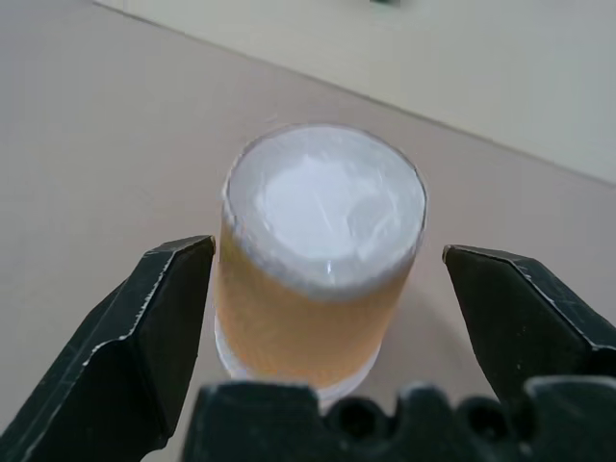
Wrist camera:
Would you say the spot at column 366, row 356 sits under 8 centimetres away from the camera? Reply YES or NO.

NO.

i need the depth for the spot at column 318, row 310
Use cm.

Approx. 9 centimetres.

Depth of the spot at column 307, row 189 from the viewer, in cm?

Approx. 9 centimetres.

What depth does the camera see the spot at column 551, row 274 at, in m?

Approx. 0.07 metres.

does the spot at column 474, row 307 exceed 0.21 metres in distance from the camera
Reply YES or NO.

NO.

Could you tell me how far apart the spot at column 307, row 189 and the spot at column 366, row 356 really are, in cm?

Approx. 6 centimetres.

